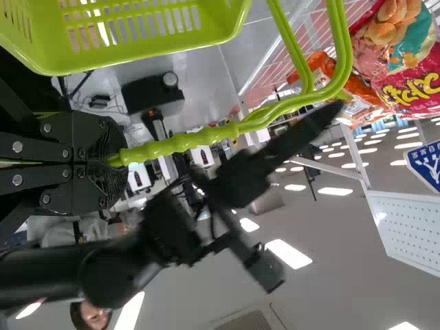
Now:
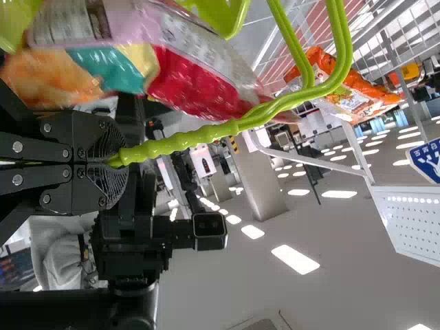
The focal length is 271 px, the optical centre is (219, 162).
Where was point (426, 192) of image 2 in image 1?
[421, 200]
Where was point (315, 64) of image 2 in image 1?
[319, 69]
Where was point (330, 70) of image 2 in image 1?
[332, 75]
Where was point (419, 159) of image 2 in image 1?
[416, 161]
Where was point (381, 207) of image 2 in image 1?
[375, 210]
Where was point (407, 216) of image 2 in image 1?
[400, 221]
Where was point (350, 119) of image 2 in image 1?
[350, 124]
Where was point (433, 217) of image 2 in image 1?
[425, 225]
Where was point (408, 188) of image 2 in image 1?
[402, 194]
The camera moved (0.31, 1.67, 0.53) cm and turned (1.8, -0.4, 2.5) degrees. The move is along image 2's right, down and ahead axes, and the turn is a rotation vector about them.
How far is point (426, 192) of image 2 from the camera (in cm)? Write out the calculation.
Match in image 1: (421, 200)
Lens distortion: small
Without the rotation = (421, 200) rotated by (-1.8, 0.4, -2.5) degrees = (427, 200)
Parallax in y = 200 - 192 = 8 px, too small to triangulate
Estimated depth ≈ 53.6 cm
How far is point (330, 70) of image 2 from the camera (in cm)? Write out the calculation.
Match in image 1: (332, 75)
Lens distortion: small
Without the rotation = (332, 75) rotated by (-1.8, 0.4, -2.5) degrees = (329, 79)
Parallax in y = 79 - 70 = 9 px, too small to triangulate
Estimated depth ≈ 54.1 cm
